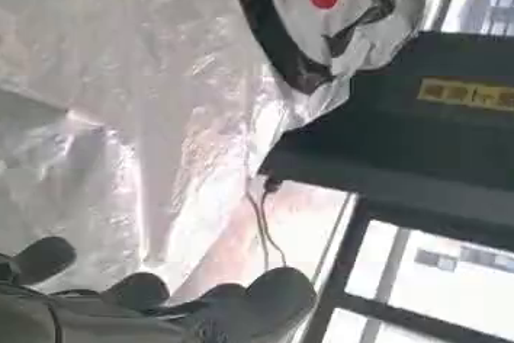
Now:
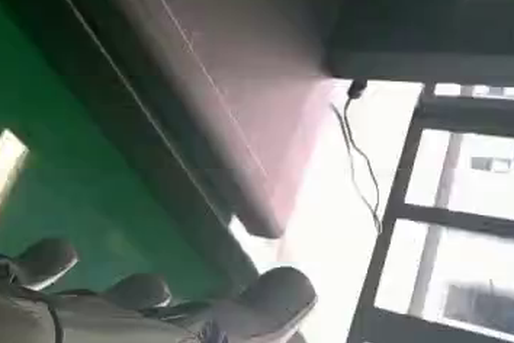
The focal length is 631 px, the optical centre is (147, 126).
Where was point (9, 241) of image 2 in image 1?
out of view
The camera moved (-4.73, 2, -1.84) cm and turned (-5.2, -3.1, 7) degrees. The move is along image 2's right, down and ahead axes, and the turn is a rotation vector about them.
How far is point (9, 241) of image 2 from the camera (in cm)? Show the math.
Match in image 1: out of view, so can't triangulate
Depth by eye: about 38.6 cm
